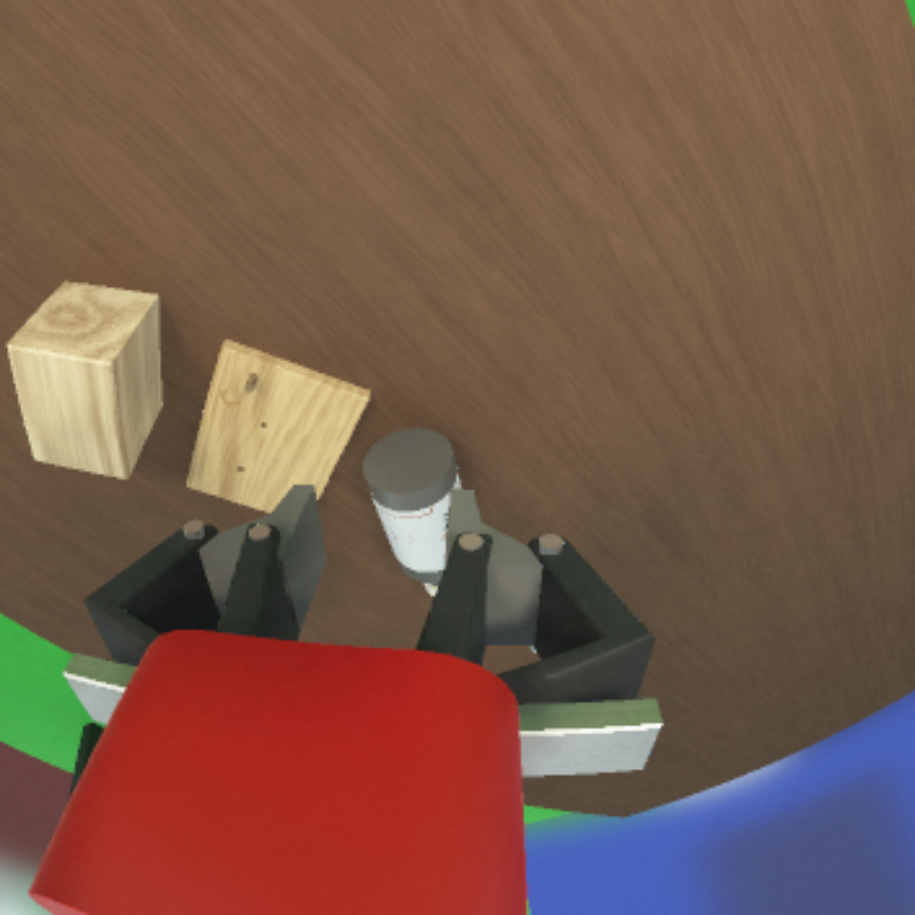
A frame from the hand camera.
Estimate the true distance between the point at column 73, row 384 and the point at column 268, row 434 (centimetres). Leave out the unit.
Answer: 12
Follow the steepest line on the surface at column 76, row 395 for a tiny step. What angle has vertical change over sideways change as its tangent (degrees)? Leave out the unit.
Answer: 0
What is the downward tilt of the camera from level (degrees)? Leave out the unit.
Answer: 46
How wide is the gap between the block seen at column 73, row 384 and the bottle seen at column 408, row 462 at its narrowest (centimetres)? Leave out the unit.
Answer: 12
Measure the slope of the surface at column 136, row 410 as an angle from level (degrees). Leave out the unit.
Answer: 90
